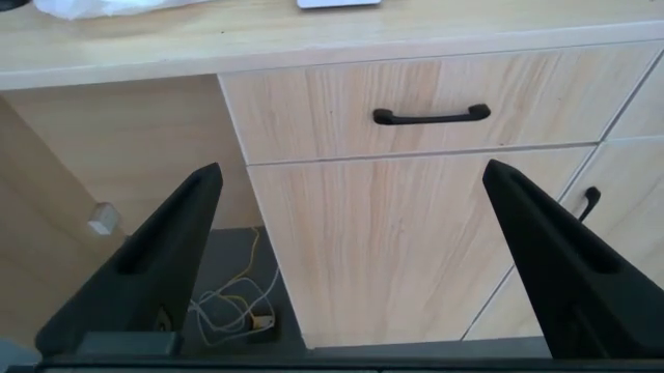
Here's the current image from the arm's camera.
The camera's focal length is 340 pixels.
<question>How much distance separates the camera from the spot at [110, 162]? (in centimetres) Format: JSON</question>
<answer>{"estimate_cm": 108.9}</answer>
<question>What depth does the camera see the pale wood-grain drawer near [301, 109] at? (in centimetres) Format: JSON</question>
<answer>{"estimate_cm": 38.5}</answer>
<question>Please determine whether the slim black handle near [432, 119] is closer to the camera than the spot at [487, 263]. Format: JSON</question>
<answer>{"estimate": true}</answer>
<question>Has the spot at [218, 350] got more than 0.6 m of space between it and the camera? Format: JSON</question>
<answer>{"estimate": true}</answer>
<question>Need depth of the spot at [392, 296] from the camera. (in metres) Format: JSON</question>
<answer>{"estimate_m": 0.864}</answer>
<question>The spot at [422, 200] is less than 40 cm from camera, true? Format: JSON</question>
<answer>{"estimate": false}</answer>
